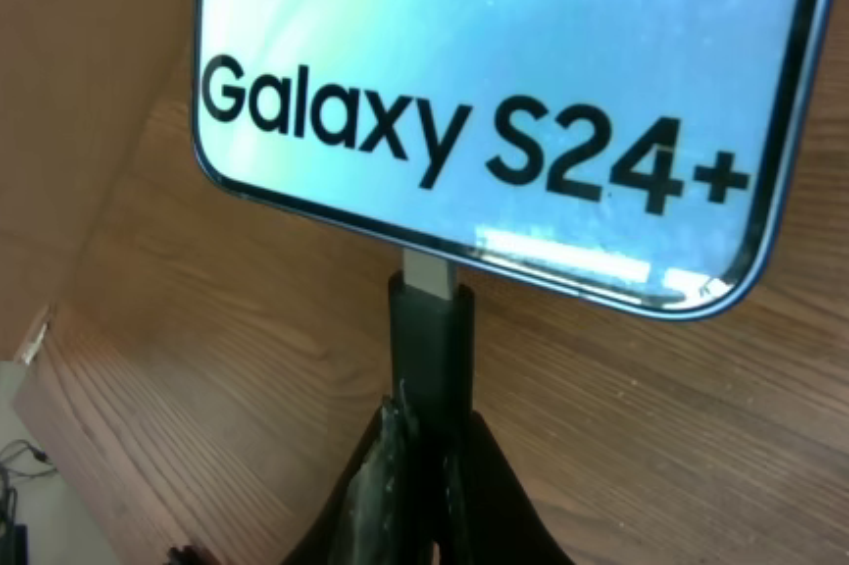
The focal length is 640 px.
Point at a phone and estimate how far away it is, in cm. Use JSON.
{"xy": [506, 36], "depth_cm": 6.7}
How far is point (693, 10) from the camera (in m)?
0.061
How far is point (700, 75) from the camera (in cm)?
6.2
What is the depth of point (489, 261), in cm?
7.2
